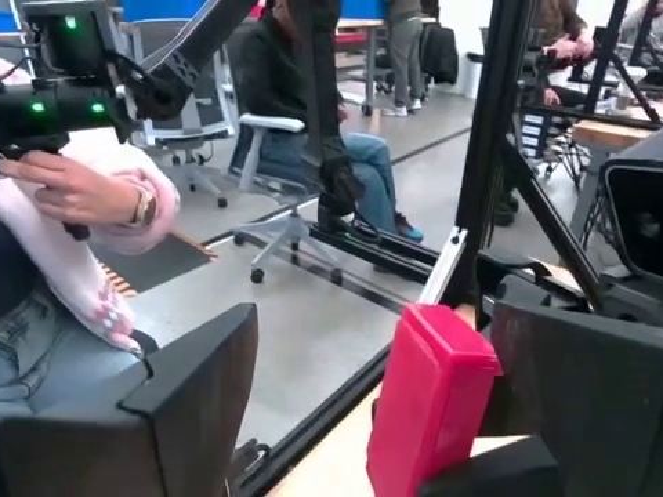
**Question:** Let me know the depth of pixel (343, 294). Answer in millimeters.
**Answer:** About 2095 millimeters from the camera.

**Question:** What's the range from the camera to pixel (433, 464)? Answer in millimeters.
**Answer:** 115 millimeters.

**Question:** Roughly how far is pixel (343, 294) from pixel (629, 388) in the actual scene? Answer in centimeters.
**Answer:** Roughly 204.1 centimeters in a straight line.

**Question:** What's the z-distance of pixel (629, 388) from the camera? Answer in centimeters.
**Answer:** Looks like 6.3 centimeters.

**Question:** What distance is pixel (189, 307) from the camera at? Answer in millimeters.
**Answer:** Its depth is about 1984 millimeters.

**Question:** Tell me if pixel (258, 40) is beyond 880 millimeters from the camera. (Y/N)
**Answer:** Y.

